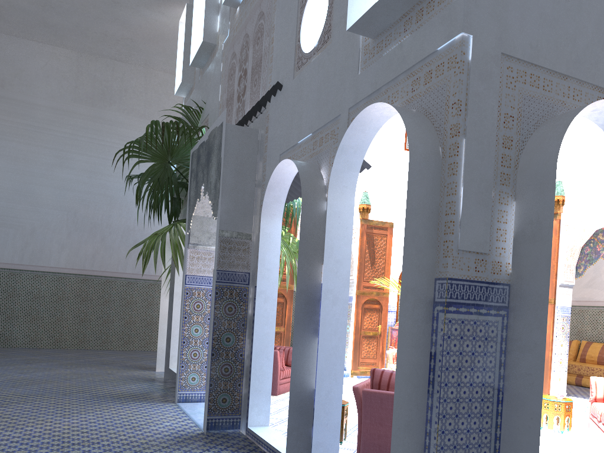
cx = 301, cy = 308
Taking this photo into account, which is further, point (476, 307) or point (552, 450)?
point (552, 450)

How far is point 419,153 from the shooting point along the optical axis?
74.8 inches

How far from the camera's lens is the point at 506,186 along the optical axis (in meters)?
1.98

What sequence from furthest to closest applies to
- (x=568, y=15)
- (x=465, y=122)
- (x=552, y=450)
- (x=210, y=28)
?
(x=210, y=28) > (x=552, y=450) > (x=568, y=15) > (x=465, y=122)

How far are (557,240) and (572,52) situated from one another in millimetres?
5237

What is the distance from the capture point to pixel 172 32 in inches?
321

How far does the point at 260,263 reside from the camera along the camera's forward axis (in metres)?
3.35

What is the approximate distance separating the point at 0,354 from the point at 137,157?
4.21m

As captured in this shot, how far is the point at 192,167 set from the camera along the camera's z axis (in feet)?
15.4

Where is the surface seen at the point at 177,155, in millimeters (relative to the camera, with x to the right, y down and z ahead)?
(-1357, -1669, 5647)

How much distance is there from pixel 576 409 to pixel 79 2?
28.9ft

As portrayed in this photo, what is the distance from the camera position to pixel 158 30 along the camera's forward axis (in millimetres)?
8116

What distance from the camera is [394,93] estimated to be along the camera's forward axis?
2.26m

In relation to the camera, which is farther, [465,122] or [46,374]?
[46,374]

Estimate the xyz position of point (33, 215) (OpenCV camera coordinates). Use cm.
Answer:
(-457, -157, 878)

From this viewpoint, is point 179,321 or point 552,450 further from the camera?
point 179,321

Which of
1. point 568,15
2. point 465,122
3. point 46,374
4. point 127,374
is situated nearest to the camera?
point 465,122

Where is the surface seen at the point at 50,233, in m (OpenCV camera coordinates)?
(-4.33, -1.28, 8.90)

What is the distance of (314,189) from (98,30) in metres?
7.40

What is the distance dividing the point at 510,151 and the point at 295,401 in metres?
1.59

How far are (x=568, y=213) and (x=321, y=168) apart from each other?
5.13 m

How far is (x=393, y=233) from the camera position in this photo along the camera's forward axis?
8.48 meters

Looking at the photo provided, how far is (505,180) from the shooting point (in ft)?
6.48
